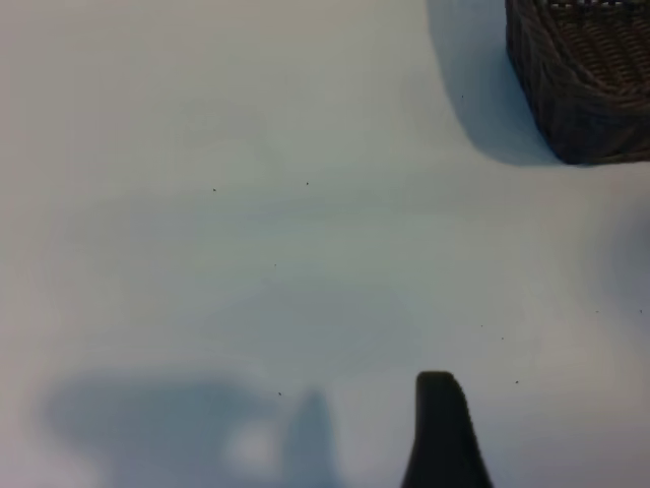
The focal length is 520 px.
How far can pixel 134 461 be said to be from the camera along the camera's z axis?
0.847ft

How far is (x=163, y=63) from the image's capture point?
39.5cm

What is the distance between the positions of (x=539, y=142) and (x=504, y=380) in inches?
6.63

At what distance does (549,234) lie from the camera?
324 mm

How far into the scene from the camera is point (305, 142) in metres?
0.36

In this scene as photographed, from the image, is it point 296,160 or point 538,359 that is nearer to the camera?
point 538,359

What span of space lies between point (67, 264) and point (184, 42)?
195 mm

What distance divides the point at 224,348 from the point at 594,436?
0.20 meters

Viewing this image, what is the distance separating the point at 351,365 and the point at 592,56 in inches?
11.59

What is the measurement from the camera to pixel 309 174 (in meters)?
0.34

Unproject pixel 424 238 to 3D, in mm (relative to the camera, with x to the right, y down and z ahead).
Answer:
(57, 5, 322)

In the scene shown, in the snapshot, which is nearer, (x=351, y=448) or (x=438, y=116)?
(x=351, y=448)

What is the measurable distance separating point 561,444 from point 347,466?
10.7 cm

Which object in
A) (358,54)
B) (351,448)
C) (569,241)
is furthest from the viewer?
(358,54)

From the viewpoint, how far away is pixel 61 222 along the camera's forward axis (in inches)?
12.83

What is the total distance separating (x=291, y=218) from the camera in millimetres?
328

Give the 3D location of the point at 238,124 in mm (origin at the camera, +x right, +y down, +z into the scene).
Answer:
(-65, -74, 366)

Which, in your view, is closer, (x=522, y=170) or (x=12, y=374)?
(x=12, y=374)

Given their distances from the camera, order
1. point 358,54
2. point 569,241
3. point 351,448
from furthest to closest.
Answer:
point 358,54 > point 569,241 > point 351,448

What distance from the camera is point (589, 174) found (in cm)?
34.6

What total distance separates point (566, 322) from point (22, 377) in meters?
0.29

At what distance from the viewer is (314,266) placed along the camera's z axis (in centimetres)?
31.1

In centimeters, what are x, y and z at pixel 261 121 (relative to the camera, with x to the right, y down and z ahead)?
(-4.9, -7.6, 36.7)
